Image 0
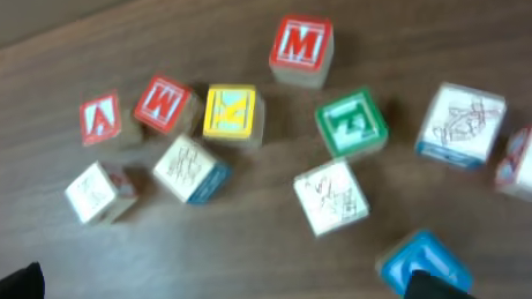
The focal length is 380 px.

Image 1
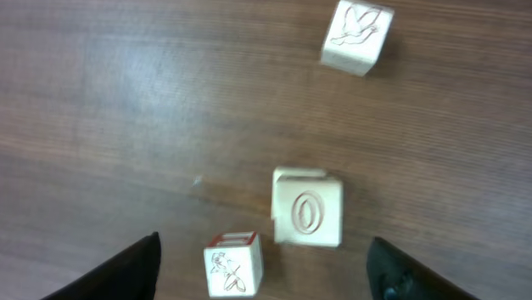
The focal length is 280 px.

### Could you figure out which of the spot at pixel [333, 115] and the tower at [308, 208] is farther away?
spot at pixel [333, 115]

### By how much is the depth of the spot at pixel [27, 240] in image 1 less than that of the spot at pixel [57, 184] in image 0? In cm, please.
5.2

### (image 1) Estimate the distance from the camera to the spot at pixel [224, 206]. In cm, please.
19.8

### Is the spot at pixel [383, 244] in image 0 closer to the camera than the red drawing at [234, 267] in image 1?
no

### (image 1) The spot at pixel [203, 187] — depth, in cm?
20.0

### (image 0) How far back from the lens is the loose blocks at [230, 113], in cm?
22.1

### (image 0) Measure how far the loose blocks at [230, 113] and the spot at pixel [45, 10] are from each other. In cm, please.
19.4

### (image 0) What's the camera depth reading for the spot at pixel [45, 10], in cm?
28.6

